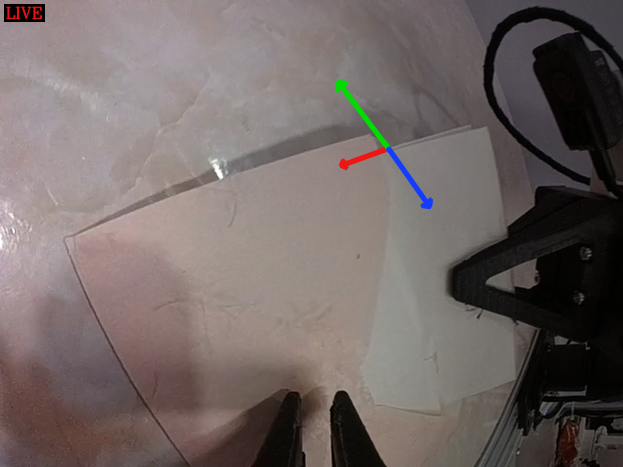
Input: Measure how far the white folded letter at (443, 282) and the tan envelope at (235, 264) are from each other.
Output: Around 8.9 centimeters.
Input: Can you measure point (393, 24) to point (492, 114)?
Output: Around 20.0 centimeters.
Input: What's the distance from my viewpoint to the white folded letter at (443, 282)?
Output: Around 14.1 centimeters.
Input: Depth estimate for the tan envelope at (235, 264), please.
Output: Around 10.2 centimeters.
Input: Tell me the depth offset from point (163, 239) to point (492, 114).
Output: Around 25.2 centimeters.
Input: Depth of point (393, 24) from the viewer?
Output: Around 20.6 centimeters.
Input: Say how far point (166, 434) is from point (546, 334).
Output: Around 46.8 centimeters.
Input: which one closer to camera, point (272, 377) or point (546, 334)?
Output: Point (272, 377).
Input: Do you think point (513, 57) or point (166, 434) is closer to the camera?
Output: Point (166, 434).
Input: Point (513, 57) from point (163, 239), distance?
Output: Around 57.6 centimeters.
